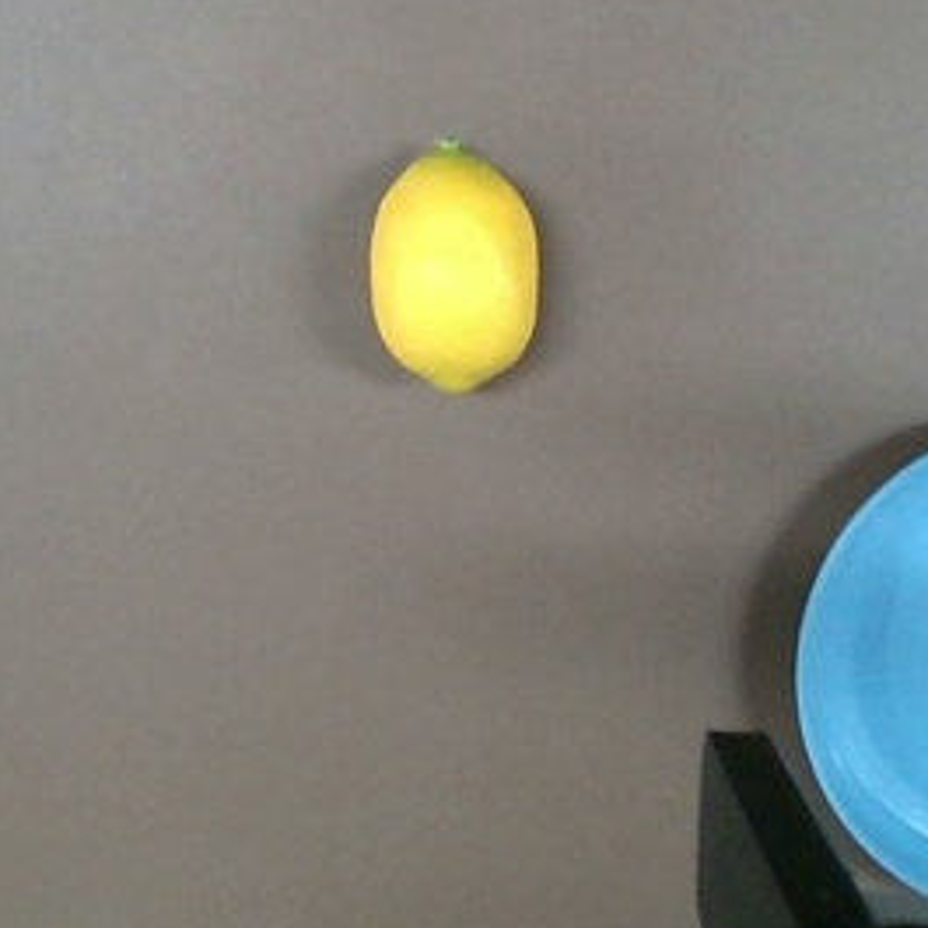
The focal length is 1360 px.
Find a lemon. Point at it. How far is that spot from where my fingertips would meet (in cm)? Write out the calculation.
Where the fingertips would meet: pixel (304, 798), depth: about 16.4 cm
Lemon: pixel (453, 236), depth: about 48.0 cm
Ahead = object depth - fingertip depth = 48.0 - 16.4 = 31.6 cm
Right of the fingertips: about 3.3 cm
Down from the fingertips: about -7.9 cm
Distance = sqrt(ahead^2 + right^2 + down^2) = sqrt(31.6^2 + 3.3^2 + (-7.9)^2) = 32.7 cm
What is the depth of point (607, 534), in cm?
54.6
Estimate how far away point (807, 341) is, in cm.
54.2
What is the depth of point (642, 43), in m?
0.537
